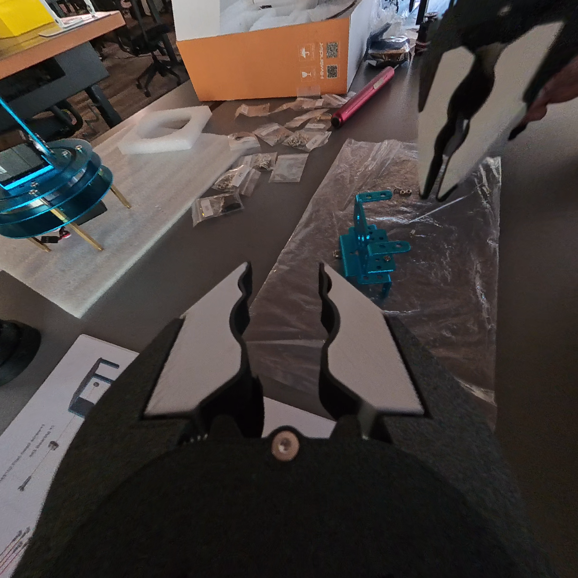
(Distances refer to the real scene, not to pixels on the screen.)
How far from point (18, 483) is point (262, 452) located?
224mm

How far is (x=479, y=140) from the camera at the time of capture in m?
0.162

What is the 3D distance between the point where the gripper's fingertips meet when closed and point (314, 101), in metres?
0.368

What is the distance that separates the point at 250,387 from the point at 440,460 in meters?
0.055

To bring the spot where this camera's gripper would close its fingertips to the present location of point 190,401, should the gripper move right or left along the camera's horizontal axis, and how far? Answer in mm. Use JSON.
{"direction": "left", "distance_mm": 26}

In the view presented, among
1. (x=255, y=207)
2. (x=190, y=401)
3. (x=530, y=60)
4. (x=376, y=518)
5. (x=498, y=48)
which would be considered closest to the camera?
(x=376, y=518)

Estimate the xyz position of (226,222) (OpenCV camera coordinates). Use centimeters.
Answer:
(-7.0, -7.4, 27.2)

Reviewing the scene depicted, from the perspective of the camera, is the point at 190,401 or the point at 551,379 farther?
the point at 551,379

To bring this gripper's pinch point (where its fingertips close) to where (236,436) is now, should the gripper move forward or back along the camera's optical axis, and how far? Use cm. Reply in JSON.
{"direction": "back", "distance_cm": 9.6}

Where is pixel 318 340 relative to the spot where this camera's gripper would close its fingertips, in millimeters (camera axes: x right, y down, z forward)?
(23, 53, 31)

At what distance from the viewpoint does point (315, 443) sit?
0.171 ft

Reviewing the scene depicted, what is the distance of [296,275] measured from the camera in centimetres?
21.8

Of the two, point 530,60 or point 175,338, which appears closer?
point 175,338

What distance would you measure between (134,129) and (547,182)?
1.792 feet

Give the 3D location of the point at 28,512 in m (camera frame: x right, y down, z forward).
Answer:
(-0.160, 0.138, 0.149)

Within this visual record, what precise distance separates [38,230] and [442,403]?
12.91 inches

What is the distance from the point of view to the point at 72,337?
0.715ft

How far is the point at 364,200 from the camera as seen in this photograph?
17.5 centimetres

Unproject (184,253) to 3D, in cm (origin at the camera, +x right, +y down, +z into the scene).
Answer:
(-11.0, -3.7, 25.5)

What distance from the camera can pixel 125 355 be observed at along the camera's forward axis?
0.200 metres

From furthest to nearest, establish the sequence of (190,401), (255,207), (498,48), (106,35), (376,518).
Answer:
1. (106,35)
2. (255,207)
3. (498,48)
4. (190,401)
5. (376,518)

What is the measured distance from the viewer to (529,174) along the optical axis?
0.792 ft

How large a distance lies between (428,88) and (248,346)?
0.241 m

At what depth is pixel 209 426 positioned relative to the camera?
66 millimetres

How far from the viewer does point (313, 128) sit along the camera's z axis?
0.349 metres

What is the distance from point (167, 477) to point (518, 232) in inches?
11.25

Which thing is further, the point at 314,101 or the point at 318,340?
the point at 314,101
